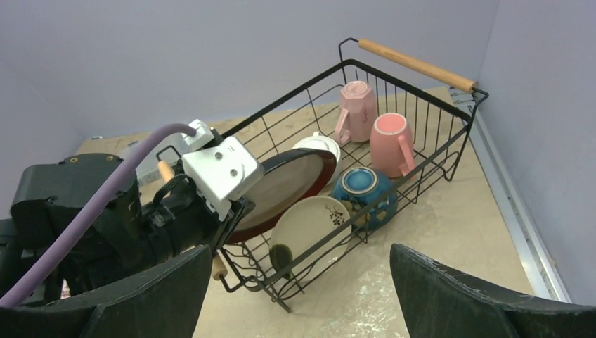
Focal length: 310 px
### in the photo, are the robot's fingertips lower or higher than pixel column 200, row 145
Lower

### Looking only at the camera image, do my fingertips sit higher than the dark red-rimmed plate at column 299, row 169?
No

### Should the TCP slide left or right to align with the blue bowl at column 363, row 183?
Right

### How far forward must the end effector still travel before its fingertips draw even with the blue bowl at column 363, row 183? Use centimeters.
28.5 centimeters

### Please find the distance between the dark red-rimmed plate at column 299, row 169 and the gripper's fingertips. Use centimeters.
26.7 centimeters

